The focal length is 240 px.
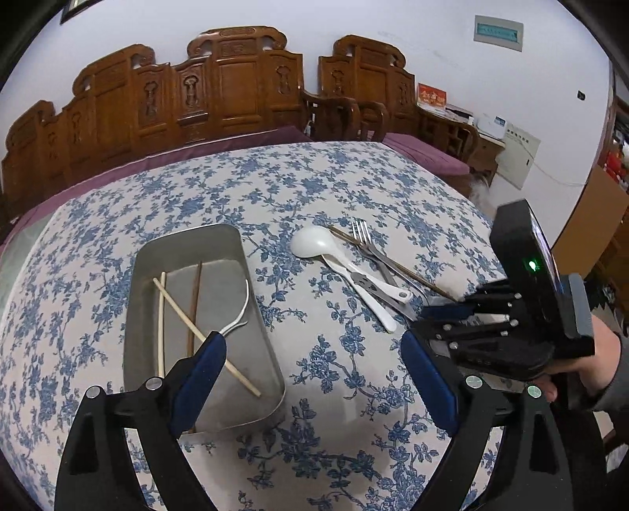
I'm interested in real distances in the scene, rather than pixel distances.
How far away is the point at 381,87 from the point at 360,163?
3.674 ft

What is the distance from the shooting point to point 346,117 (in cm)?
75.0

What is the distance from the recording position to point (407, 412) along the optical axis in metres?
0.175

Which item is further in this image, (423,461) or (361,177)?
(361,177)

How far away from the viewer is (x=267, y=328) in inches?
9.09

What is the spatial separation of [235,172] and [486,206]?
184.6cm

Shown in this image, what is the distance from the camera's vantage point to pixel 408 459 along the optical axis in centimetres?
14.4

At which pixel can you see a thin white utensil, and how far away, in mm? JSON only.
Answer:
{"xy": [235, 322], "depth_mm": 227}

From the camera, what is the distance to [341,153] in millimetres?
600

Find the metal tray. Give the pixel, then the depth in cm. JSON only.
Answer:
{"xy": [203, 326], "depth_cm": 22.1}

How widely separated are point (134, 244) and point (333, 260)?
1.005 feet

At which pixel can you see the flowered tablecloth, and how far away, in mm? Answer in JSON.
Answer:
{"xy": [334, 189], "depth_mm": 441}

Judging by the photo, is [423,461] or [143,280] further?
[143,280]

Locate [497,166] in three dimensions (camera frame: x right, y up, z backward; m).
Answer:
(1.372, 0.758, -1.310)

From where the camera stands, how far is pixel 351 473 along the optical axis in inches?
5.41

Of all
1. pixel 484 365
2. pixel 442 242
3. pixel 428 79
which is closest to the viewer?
pixel 484 365

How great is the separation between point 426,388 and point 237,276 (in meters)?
0.237

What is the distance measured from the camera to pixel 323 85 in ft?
3.575

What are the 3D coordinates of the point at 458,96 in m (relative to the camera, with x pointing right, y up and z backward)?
(1.167, 1.387, -1.329)

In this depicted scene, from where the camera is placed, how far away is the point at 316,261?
0.303 meters
